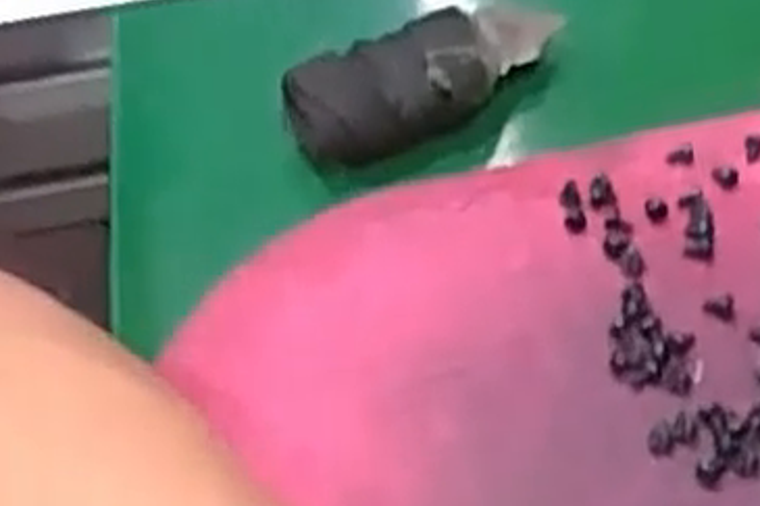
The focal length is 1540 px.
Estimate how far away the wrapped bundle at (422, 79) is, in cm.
38.6
